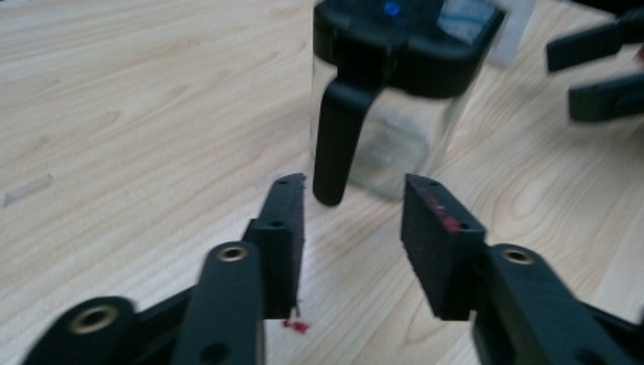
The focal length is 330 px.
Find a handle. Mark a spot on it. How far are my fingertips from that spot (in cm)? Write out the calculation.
Where the fingertips would meet: pixel (350, 204), depth: about 11.4 cm
Handle: pixel (351, 93), depth: about 12.6 cm
Ahead = object depth - fingertip depth = 12.6 - 11.4 = 1.2 cm
Right of the fingertips: about 0.2 cm
Down from the fingertips: about -4.2 cm
Straight-line distance = sqrt(ahead^2 + right^2 + down^2) = sqrt(1.2^2 + 0.2^2 + (-4.2)^2) = 4.4 cm
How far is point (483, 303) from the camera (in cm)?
6.9
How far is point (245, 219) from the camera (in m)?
0.170
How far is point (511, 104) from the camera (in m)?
0.256
